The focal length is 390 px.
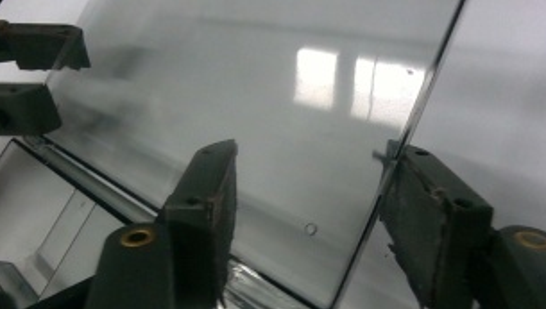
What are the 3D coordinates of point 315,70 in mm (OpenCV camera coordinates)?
(19, -38, 174)

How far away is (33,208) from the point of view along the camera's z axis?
236mm

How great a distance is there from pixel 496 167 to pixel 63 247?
205 millimetres

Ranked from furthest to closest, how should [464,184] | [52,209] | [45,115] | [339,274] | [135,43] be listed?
1. [135,43]
2. [52,209]
3. [45,115]
4. [339,274]
5. [464,184]

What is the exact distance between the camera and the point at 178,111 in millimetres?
208

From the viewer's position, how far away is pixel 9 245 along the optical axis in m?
0.23

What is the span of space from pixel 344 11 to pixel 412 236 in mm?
128

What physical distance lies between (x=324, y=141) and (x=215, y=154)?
7.1 centimetres

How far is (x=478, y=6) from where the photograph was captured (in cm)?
14.9

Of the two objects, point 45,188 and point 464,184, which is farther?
point 45,188

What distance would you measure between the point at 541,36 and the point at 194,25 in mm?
177

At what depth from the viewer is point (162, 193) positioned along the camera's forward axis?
0.617ft

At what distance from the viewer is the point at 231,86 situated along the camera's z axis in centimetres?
19.6

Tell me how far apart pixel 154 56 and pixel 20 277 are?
143 mm

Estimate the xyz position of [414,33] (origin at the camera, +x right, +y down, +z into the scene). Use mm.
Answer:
(57, -49, 157)

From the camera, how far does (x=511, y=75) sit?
13.2 centimetres

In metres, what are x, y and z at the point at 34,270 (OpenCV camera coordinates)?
(-0.128, 0.063, 0.208)

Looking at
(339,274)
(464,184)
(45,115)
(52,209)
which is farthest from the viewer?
(52,209)

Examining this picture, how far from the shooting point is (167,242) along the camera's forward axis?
6.6 cm

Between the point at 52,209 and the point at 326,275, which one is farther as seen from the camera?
the point at 52,209

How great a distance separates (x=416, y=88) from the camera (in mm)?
147

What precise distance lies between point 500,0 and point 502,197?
78 millimetres

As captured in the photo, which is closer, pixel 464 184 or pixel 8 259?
pixel 464 184
